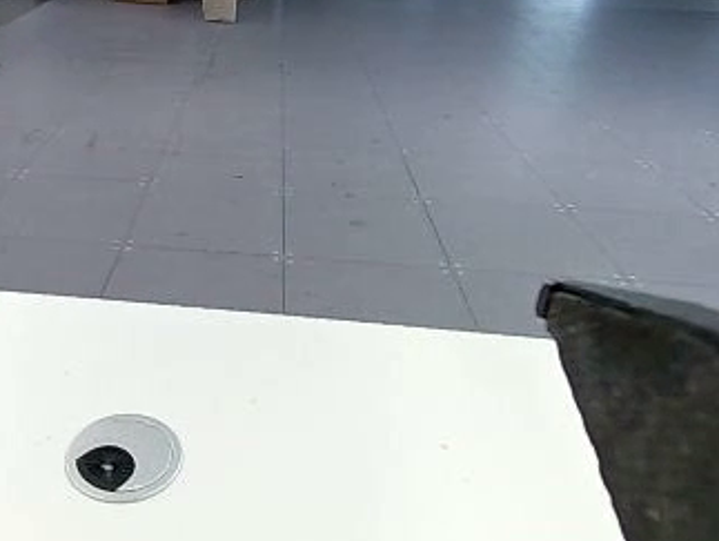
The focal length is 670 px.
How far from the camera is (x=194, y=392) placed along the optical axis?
368 millimetres

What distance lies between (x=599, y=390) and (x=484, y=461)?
0.934 ft

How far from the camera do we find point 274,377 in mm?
389

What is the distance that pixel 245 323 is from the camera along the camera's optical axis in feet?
1.40

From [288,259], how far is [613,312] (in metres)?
1.85

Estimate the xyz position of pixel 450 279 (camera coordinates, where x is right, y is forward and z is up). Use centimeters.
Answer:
(23.8, 193.3, -2.4)

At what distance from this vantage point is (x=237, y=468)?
0.33 metres

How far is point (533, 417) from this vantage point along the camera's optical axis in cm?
39.6

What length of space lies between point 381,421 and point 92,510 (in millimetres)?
157

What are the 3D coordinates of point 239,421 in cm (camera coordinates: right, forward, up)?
(-6.4, 35.6, -8.1)

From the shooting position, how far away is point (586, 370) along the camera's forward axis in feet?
0.31

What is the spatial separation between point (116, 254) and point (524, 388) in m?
1.61

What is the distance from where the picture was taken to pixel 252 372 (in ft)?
1.28

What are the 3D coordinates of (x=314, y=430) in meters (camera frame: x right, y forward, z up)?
(-0.024, 0.359, -0.084)

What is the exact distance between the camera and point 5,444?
0.32 metres

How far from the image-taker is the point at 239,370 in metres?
0.39
